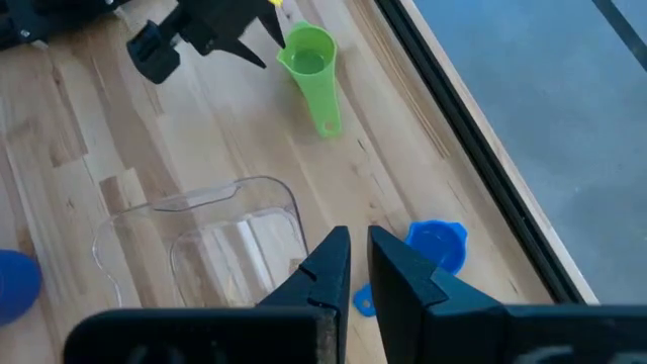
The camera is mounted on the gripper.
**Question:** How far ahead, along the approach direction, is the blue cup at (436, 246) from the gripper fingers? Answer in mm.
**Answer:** 207 mm

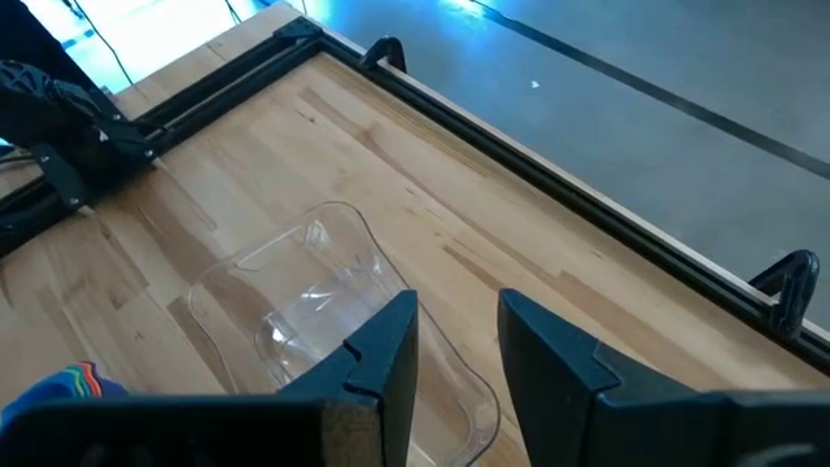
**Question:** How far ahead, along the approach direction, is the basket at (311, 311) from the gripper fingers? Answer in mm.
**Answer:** 305 mm

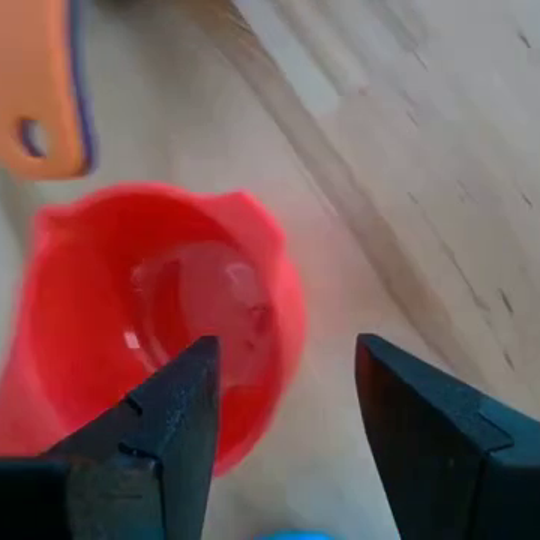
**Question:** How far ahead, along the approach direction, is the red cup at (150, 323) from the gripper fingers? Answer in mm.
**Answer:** 48 mm

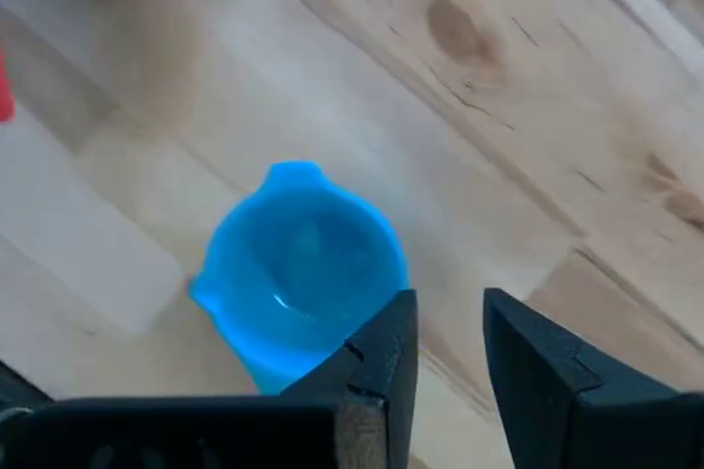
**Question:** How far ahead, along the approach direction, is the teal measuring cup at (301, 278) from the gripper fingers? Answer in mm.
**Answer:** 59 mm

